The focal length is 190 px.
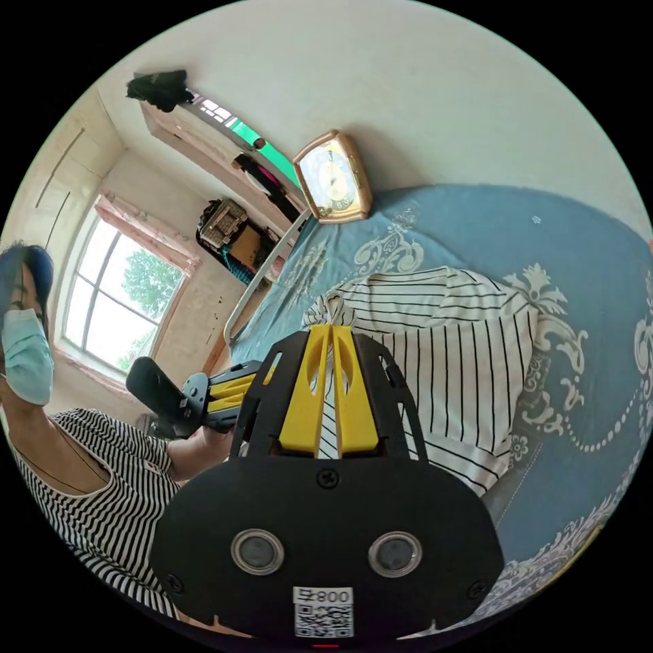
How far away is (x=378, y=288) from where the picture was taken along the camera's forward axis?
510 millimetres

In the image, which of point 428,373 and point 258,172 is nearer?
point 428,373

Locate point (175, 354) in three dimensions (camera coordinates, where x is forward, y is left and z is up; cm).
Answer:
(281.6, 275.3, -42.5)

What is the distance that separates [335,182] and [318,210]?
0.235m

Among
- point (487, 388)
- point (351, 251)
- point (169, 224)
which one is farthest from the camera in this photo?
point (169, 224)

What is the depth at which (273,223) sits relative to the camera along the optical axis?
1.924m

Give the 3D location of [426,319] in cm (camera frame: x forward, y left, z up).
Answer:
(37.9, -21.7, 2.6)

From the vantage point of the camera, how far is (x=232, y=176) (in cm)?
144.4

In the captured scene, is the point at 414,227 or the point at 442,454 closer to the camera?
the point at 442,454

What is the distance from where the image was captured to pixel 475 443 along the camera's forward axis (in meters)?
0.216

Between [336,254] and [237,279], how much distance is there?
2.797 m

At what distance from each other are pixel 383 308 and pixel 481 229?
33.9 cm

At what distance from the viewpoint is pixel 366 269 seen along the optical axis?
22.78 inches

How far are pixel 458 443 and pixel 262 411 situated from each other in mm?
333

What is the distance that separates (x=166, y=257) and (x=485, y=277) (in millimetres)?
3443

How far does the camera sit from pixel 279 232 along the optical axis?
6.975 feet

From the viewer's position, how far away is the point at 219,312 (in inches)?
119.44

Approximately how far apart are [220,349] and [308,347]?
3762mm

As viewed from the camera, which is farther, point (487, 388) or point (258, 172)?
point (258, 172)

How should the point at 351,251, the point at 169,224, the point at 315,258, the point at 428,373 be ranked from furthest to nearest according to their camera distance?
the point at 169,224
the point at 315,258
the point at 351,251
the point at 428,373

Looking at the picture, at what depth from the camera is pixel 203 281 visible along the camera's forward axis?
266.9 cm

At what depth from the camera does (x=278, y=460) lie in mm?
48

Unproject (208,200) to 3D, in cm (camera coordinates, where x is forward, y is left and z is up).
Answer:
(218.7, 182.5, 201.8)
